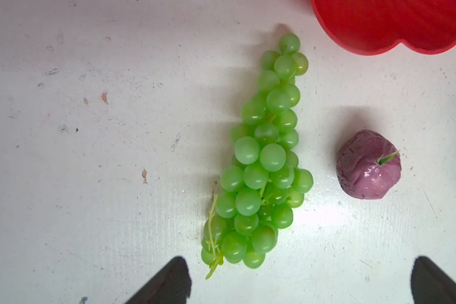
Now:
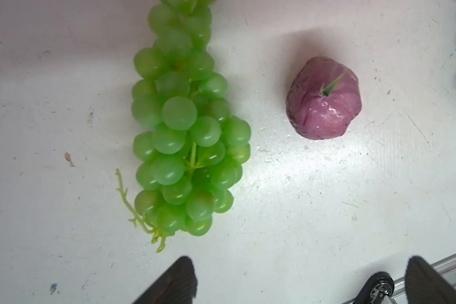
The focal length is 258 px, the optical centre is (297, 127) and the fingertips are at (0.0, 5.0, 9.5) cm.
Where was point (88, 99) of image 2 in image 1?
[179, 127]
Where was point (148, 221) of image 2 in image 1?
[215, 246]
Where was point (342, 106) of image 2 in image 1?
[389, 174]
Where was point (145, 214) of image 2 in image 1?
[214, 239]
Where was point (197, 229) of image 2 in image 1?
[252, 262]
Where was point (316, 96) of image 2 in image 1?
[372, 163]
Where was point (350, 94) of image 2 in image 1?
[396, 166]
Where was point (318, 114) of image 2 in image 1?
[370, 177]
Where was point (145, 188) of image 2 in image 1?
[220, 214]
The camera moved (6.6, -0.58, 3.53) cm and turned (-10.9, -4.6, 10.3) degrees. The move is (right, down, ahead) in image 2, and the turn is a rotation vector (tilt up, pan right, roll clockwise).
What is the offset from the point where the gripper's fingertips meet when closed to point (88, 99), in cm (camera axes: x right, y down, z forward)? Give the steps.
In image 1: (179, 127)
Lens distortion: small
Without the rotation = (179, 127) rotated by (10.9, 4.6, -10.3) degrees = (200, 97)
Shift in x = 200 - 88 = 112 px
Pixels from centre = 200 - 297 = -97 px
Depth = (focal length × move right - pixels from centre × move ahead) / shift = (258 × 6.6 - (-97) × 3.53) / 112 = (1702.8 - (-342.41)) / 112 = 2045.21 / 112 = 18.3 cm
Right of the camera = (x - centre x) × depth / focal length = (88 - 297) × 18.3 / 258 = -14.8 cm
Down from the camera = (y - centre y) × depth / focal length = (99 - 127) × 18.3 / 258 = -2.0 cm
Offset = (right, down, depth) - fingertips = (-14.8, -2.0, 18.3) - (0.0, 5.0, 9.5) = (-14.8, -7.0, 8.8) cm
Would closing now pinch that exact spot? no
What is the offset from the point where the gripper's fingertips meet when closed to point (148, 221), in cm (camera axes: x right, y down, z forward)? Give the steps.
In image 1: (215, 246)
Lens distortion: small
Without the rotation = (215, 246) rotated by (10.9, 4.6, -10.3) degrees = (258, 199)
Shift in x = 258 - 148 = 110 px
Pixels from centre = 258 - 297 = -39 px
Depth = (focal length × move right - pixels from centre × move ahead) / shift = (258 × 6.6 - (-39) × 3.53) / 110 = (1702.8 - (-137.67)) / 110 = 1840.47 / 110 = 16.7 cm
Right of the camera ≈ -9.7 cm
Down from the camera ≈ 5.7 cm
Offset = (right, down, depth) - fingertips = (-9.7, 5.7, 16.7) - (0.0, 5.0, 9.5) = (-9.7, 0.7, 7.2) cm
Would closing now pinch that exact spot? no
